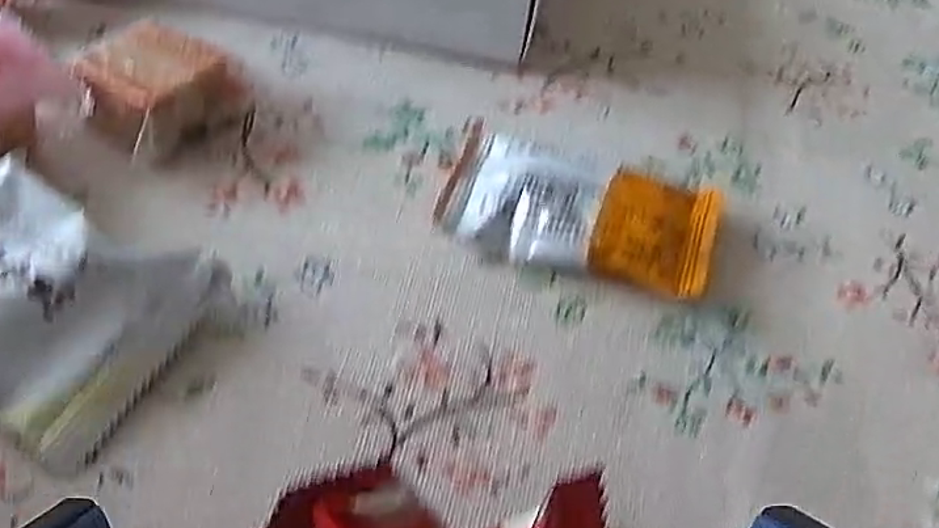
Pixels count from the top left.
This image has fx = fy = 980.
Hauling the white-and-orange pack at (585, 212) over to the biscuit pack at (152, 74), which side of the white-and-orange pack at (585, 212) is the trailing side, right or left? Right.
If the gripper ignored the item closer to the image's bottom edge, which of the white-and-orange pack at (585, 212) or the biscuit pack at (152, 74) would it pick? The biscuit pack.
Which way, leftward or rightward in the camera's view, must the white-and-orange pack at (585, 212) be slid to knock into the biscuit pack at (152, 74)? Leftward.
